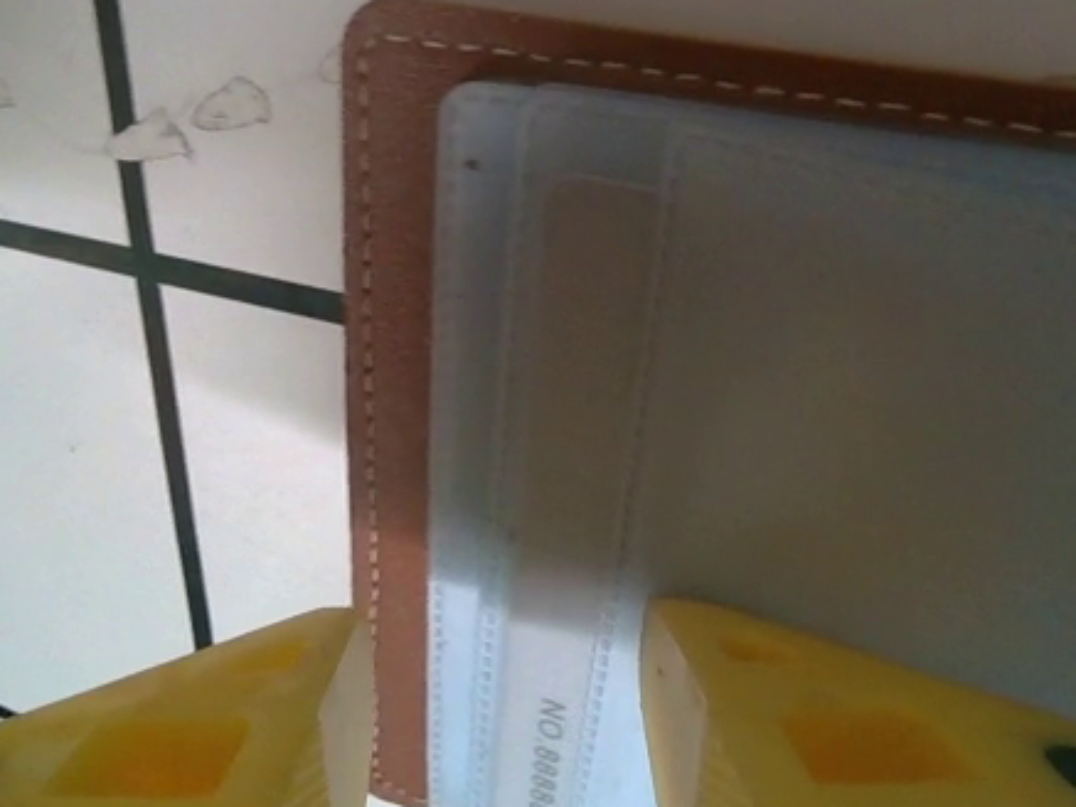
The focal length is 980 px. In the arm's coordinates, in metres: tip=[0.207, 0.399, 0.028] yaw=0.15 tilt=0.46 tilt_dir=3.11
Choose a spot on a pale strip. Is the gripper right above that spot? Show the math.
Pale strip: at (552, 510)
Spot straight below the gripper: (542, 609)
Offset right in the picture ≈ 0.001 m
Offset up in the picture ≈ 0.013 m
Picture right, in the arm's axes = (cos(yaw), sin(yaw)) = (cos(0.15), sin(0.15)) = (0.989, 0.149)
Picture up, in the arm's axes = (-sin(yaw), cos(yaw)) = (-0.149, 0.989)
Move = offset right * picture right + offset up * picture up = 0.001 * (0.989, 0.149) + 0.013 * (-0.149, 0.989) = (-0.001, 0.013) m
Goal = tip + move = (0.207, 0.399) + (-0.001, 0.013) = (0.206, 0.412) m
Distance to move = sqrt((-0.001)^2 + 0.013^2) = 0.013 m
Lined up (within 0.02 m)? 0.013 < 0.02, so yes
